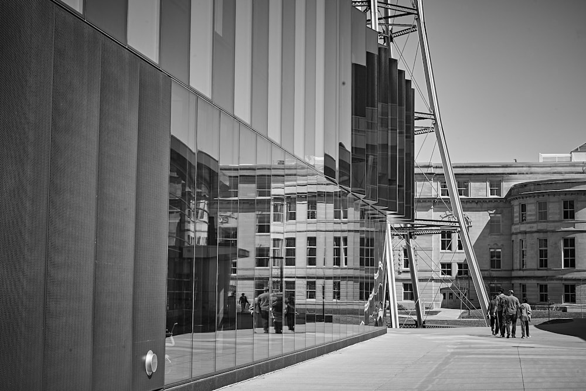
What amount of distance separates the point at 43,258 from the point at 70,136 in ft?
4.83

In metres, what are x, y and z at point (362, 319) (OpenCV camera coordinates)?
(2.49, 4.43, 27.31)

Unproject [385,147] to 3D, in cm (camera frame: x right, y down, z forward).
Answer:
(360, -187, 2973)

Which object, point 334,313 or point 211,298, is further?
point 334,313

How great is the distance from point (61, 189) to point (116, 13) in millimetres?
2752

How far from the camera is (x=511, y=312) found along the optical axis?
28.6 m

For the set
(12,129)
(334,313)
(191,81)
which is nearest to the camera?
(12,129)

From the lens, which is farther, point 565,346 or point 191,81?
point 565,346

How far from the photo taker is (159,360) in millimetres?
10930

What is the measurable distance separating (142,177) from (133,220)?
667 millimetres

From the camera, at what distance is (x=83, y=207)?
8945 mm

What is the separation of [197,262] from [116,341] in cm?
277

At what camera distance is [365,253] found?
92.3 feet

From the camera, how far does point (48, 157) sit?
27.1ft

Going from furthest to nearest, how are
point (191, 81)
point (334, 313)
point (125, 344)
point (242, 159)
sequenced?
point (334, 313) → point (242, 159) → point (191, 81) → point (125, 344)

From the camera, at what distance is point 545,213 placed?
77.4 meters

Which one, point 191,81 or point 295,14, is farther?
point 295,14

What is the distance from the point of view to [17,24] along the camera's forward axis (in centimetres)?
776

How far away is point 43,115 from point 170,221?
142 inches

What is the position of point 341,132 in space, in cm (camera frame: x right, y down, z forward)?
(153, -198, 2384)

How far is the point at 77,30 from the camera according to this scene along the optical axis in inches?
352

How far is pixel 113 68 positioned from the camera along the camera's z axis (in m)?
9.84

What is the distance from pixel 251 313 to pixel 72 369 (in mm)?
6521
